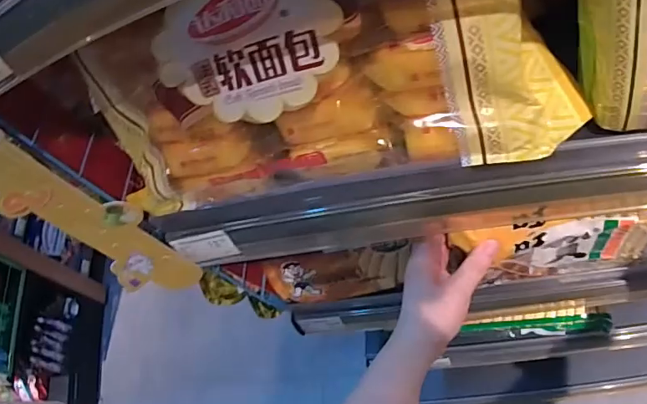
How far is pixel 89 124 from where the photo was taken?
1.390 ft

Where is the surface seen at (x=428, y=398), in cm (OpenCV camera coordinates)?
(29.4, 55.6, 136.5)

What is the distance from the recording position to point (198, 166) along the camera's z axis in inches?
15.94

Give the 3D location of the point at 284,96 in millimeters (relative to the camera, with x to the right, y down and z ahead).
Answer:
(-26, -68, 330)

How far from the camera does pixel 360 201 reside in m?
0.404

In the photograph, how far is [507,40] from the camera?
0.281 meters

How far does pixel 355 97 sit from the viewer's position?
361 millimetres

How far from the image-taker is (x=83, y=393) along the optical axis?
6.302 feet

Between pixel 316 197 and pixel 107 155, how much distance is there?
208 mm

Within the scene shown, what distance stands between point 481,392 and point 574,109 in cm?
118.6

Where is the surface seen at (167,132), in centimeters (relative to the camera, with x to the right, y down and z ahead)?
(-12.1, -5.5, 38.5)

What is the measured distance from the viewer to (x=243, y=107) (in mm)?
340

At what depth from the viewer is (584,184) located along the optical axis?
373 mm

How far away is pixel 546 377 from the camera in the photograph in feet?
4.035
